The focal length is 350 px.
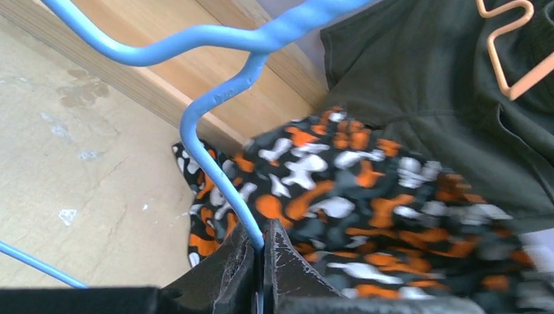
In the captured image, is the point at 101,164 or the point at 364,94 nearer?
the point at 101,164

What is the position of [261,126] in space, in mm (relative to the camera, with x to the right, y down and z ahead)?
(-26, -53, 605)

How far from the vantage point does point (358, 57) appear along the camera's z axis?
2.134 feet

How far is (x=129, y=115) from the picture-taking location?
0.437 meters

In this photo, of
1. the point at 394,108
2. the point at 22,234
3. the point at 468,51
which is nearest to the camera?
the point at 22,234

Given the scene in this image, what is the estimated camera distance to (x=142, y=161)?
434 millimetres

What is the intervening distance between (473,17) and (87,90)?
50.9 cm

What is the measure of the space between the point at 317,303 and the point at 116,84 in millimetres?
453

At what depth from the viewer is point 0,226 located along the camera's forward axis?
1.039 ft

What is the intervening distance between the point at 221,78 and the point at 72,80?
22.2 centimetres

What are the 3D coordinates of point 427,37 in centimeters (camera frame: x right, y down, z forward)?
(22.6, -17.8, 52.7)

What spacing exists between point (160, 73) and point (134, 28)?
67mm

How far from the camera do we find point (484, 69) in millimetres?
436

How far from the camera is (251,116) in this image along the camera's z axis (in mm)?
591

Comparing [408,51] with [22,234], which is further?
[408,51]

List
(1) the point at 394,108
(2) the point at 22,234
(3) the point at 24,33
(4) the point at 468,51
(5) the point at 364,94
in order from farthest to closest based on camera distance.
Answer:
(5) the point at 364,94 → (1) the point at 394,108 → (4) the point at 468,51 → (3) the point at 24,33 → (2) the point at 22,234

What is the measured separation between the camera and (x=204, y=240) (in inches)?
17.30

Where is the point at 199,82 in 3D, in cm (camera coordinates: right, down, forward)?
(-11.7, -11.1, 52.9)

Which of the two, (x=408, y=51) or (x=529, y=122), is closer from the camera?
(x=529, y=122)

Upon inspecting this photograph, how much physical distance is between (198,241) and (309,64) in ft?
1.609

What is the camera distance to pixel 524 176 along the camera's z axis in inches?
15.14

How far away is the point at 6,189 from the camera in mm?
327

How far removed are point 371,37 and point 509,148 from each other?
0.329m
